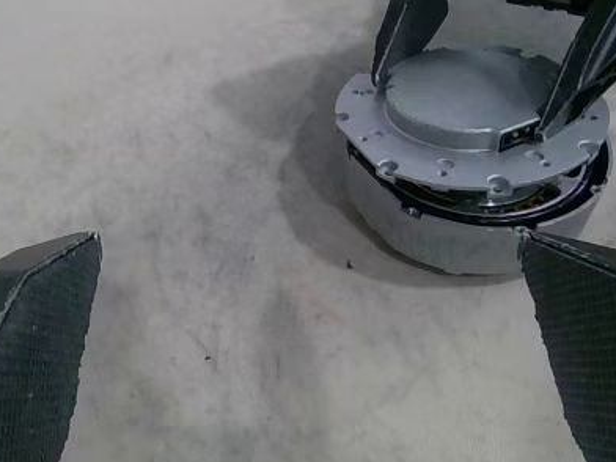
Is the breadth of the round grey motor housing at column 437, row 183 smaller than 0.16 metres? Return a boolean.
True
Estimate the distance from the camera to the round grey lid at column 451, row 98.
0.208 metres
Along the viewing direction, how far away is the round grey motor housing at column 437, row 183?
0.187 metres
